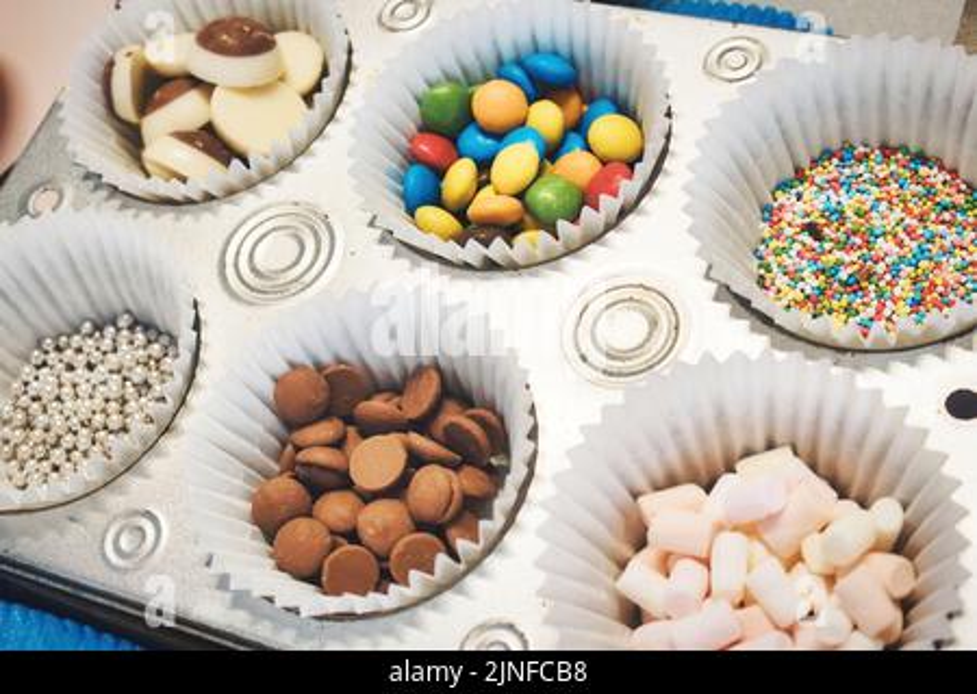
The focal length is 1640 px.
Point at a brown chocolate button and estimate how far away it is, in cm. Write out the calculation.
Pixel: (237, 37)
Edges: (198, 35), (276, 42)
Apparent size = √((276 - 198)² + (42 - 35)²) = 78 px
Physical size ≈ 1.7 cm
Depth = focal length × physical size / apparent size = 1640 × 1.7 / 78 = 35.7 cm
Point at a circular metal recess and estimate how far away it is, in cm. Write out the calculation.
Pixel: (278, 252)
Edges: (229, 285), (328, 220)
Apparent size = √((328 - 229)² + (285 - 220)²) = 118 px
Physical size ≈ 2.5 cm
Depth = focal length × physical size / apparent size = 1640 × 2.5 / 118 = 34.7 cm
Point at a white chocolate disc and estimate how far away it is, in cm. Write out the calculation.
Pixel: (257, 116)
Edges: (213, 122), (307, 109)
Apparent size = √((307 - 213)² + (122 - 109)²) = 95 px
Physical size ≈ 2.0 cm
Depth = focal length × physical size / apparent size = 1640 × 2.0 / 95 = 34.5 cm
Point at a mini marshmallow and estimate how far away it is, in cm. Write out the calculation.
Pixel: (867, 601)
Edges: (845, 575), (889, 630)
Apparent size = √((889 - 845)² + (630 - 575)²) = 70 px
Physical size ≈ 1.2 cm
Depth = focal length × physical size / apparent size = 1640 × 1.2 / 70 = 28.1 cm
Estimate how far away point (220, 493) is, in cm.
31.5
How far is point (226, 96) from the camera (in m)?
0.35
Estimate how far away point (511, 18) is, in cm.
35.3
